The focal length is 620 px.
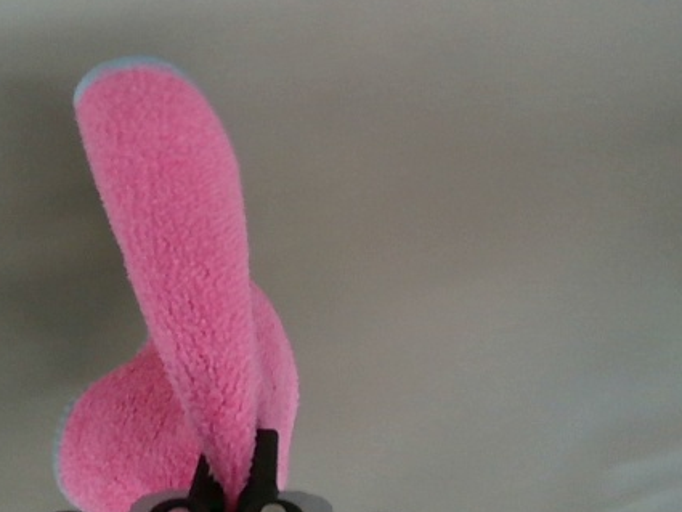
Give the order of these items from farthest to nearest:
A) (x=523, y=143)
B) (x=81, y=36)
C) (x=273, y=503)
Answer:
(x=523, y=143) → (x=81, y=36) → (x=273, y=503)

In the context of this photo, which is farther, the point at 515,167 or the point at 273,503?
the point at 515,167

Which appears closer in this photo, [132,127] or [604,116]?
[132,127]

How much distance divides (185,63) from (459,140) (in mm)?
213

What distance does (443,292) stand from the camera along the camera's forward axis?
1.743 ft

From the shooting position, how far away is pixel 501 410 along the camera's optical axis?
62.7cm

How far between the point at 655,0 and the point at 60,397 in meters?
0.533

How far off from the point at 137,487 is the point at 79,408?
31 mm

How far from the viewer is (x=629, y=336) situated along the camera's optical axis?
660 millimetres

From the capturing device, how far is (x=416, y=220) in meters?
0.488

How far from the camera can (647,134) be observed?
54.9 cm

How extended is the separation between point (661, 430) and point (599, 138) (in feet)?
1.336

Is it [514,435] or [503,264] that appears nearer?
[503,264]

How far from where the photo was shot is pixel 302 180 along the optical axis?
432mm

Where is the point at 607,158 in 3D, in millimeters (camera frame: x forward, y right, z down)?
(542, 222, -83)

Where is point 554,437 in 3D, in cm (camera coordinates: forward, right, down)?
(68.1, 22.1, 18.9)

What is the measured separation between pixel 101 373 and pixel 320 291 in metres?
0.170

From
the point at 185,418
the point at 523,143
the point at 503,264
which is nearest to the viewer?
the point at 185,418

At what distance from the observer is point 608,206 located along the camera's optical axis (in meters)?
0.567

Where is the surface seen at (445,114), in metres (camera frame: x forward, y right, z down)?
(0.457, 0.075, -0.103)

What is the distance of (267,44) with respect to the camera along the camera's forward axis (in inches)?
15.02

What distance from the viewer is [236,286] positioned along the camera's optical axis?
153 millimetres

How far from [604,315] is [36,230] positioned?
1.700 ft
